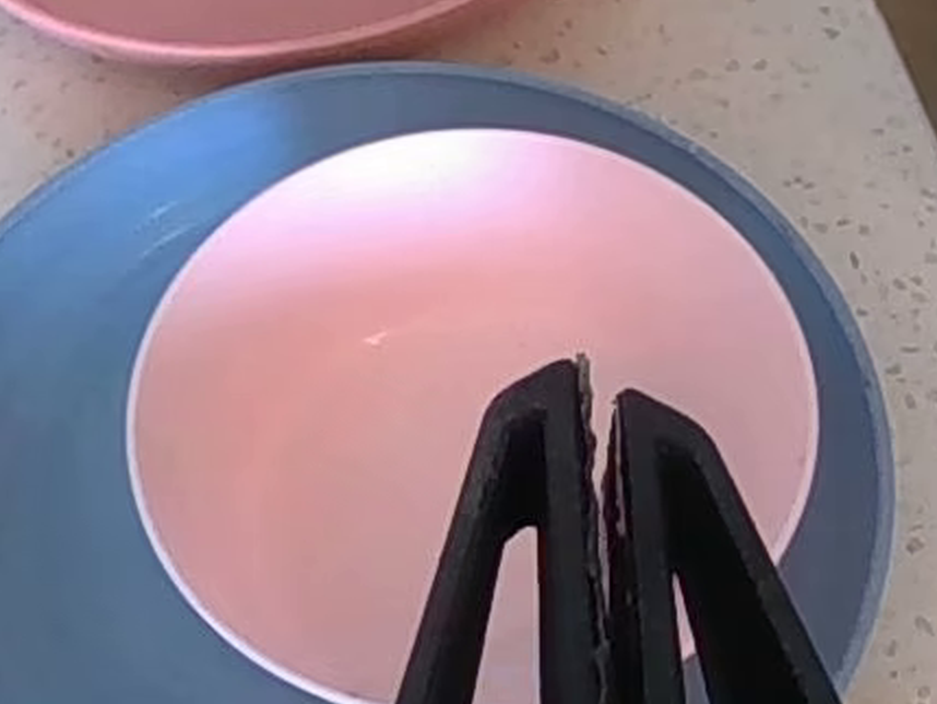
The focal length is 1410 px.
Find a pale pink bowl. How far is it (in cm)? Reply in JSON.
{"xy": [357, 377], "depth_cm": 29.0}
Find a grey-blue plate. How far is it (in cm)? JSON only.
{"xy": [29, 700], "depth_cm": 26.3}
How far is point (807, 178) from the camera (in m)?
0.33
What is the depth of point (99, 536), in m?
0.28
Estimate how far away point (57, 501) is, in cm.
28.7
